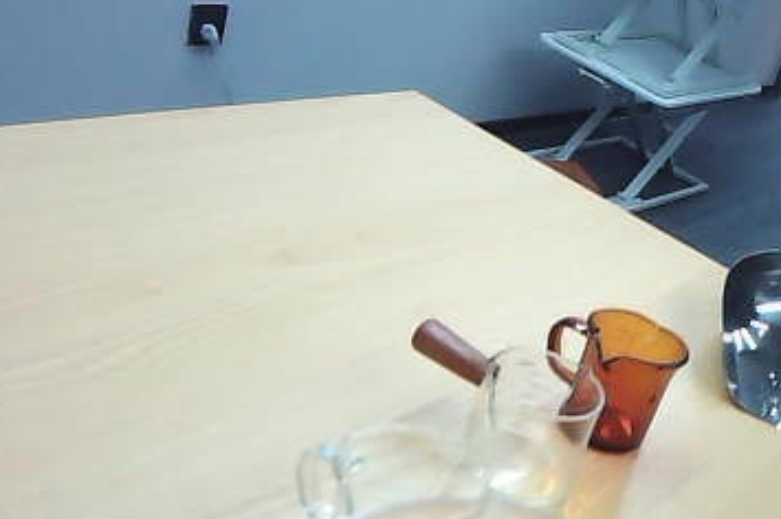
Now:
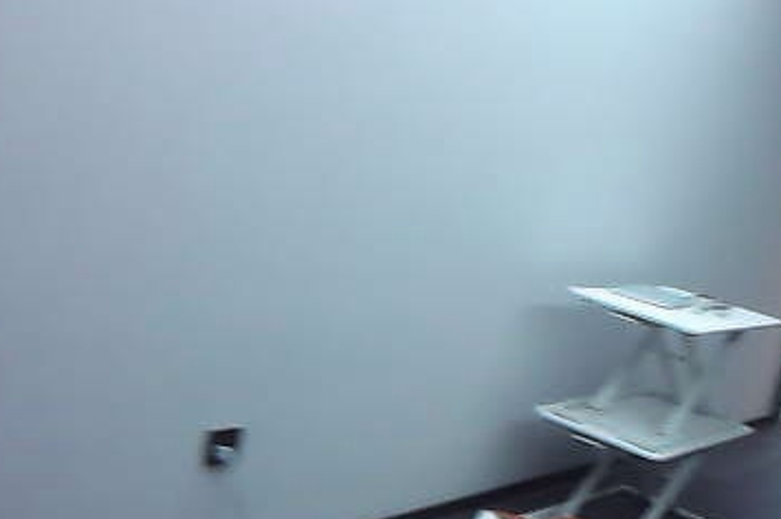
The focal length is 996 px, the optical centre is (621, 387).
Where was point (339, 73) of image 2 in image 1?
out of view
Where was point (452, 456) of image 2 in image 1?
[447, 77]
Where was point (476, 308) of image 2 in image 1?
out of view
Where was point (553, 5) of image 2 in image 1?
out of view
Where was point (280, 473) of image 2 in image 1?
[268, 67]
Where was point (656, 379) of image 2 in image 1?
[668, 19]
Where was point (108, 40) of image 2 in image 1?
out of view
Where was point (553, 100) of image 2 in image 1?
out of view
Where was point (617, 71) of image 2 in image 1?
out of view
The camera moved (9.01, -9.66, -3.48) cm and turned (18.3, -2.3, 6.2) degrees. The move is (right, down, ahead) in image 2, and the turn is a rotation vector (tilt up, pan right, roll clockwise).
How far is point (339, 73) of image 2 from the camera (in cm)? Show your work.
In image 1: out of view, so can't triangulate
Estimated depth: about 215.2 cm
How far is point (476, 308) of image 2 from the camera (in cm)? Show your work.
In image 1: out of view, so can't triangulate
Estimated depth: about 276.7 cm
